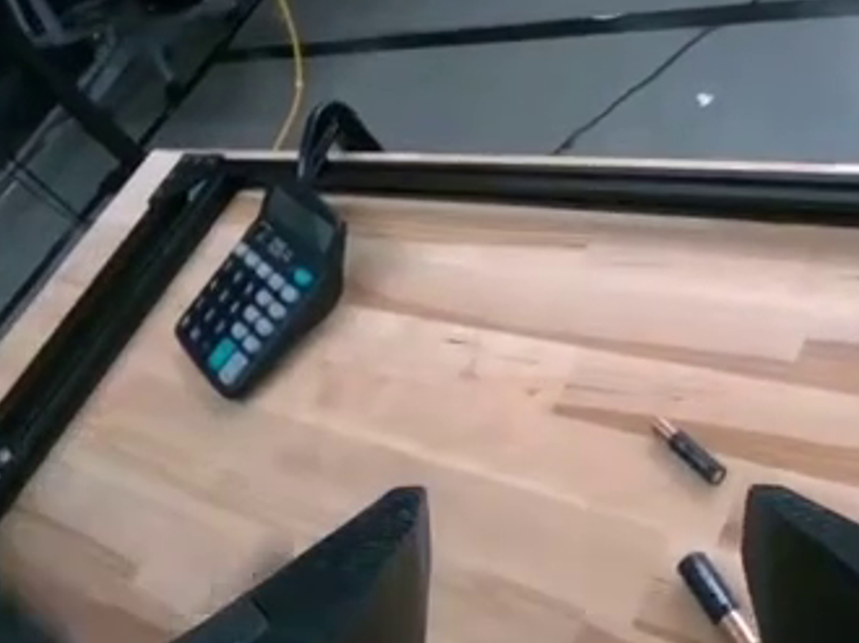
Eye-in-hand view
**If I'm the end effector, what's the offset to the copper-tipped dark battery at (706, 587) from my fingertips, in centimetres? Just the number. Positive means right and up and forward.**
6.8, -15.1, 20.4

